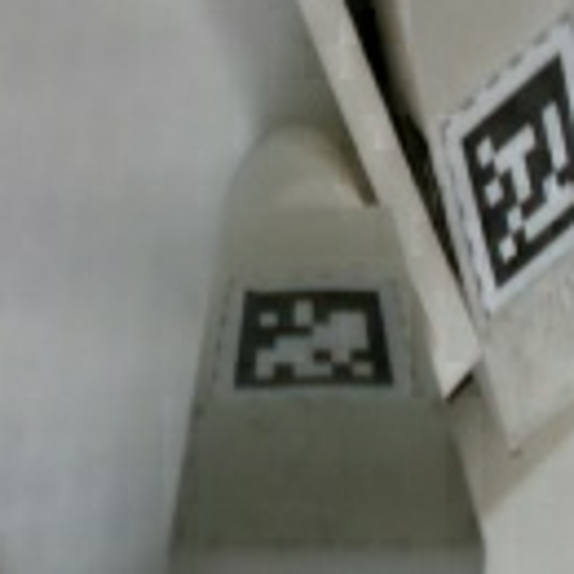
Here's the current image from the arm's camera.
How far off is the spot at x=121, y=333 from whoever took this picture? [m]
Roughly 0.184 m
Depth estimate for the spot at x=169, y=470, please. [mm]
Roughly 192 mm
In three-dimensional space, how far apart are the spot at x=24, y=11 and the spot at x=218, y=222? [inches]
Roughly 2.2 in
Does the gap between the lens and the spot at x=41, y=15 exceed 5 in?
Yep
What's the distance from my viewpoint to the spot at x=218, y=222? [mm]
Roughly 182 mm
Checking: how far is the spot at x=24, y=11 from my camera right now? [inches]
Roughly 6.6 in
